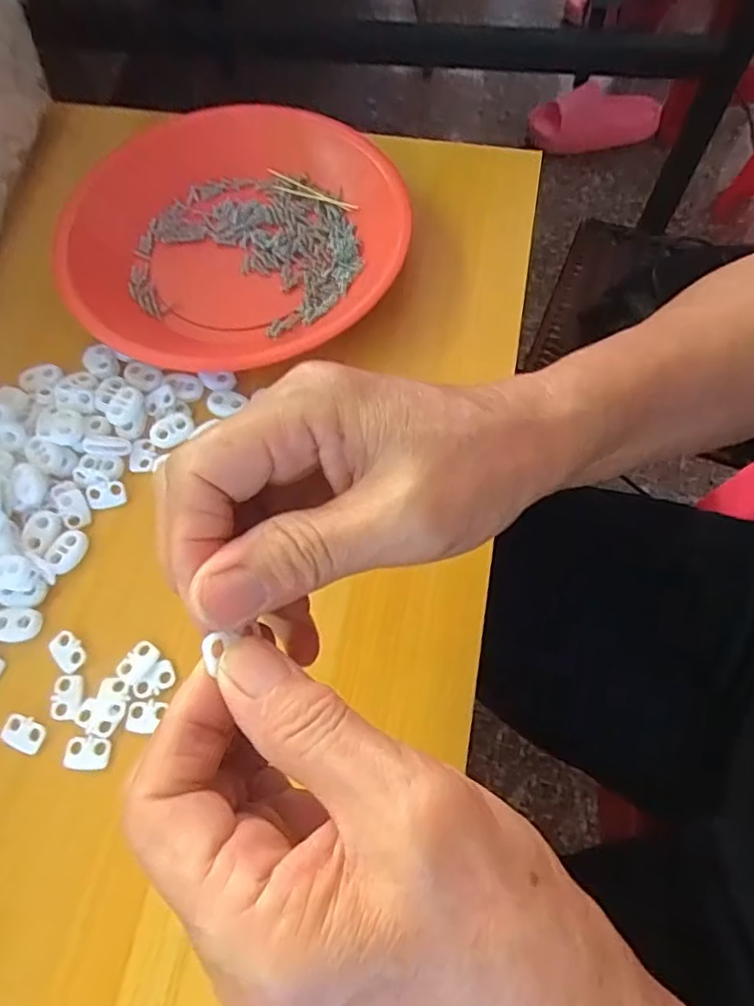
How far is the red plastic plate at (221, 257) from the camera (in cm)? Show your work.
Edges: (56, 239), (411, 239)
True size ≈ 20.5 cm
Size in the image = 411 - 56 = 355 px
Focal length ≈ 620 px
Depth = focal length * true size / size in the image = 620 * 20.5 / 355 = 35.8 cm
